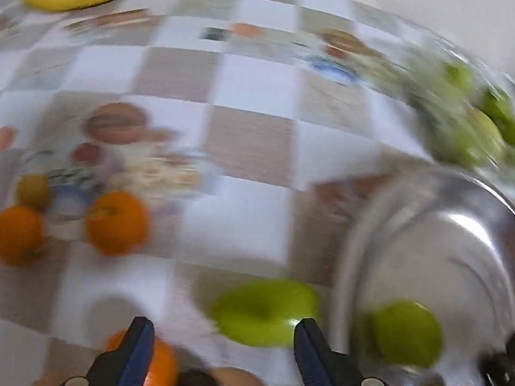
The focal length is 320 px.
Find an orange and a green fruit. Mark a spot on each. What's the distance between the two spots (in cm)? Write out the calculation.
Orange: at (118, 218), depth ≈ 16.5 cm
Green fruit: at (260, 313), depth ≈ 15.1 cm
Offset in the image plane ≈ 8.8 cm
Depth offset = 16.5 - 15.1 = 1.4 cm
Distance = √(offset in the image plane² + depth offset²) = √(8.8² + 1.4²) = 8.9 cm
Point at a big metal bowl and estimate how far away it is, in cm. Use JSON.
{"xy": [438, 238], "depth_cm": 20.2}
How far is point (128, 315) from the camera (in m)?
0.177
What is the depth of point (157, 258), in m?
0.189
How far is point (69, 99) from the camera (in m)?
0.223
